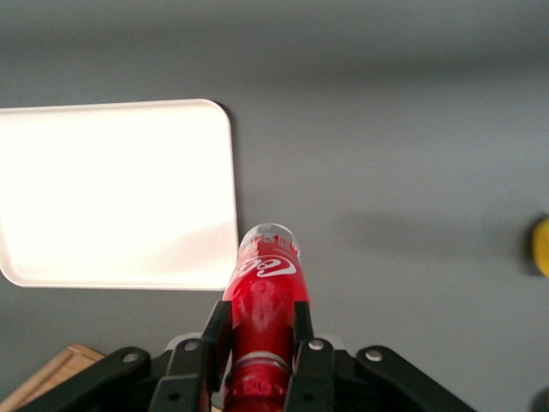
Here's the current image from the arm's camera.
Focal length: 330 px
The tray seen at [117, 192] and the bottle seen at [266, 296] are 15.5 inches apart.
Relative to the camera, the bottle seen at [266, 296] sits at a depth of 5.9 inches.
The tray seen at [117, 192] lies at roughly 18.4 inches from the camera.
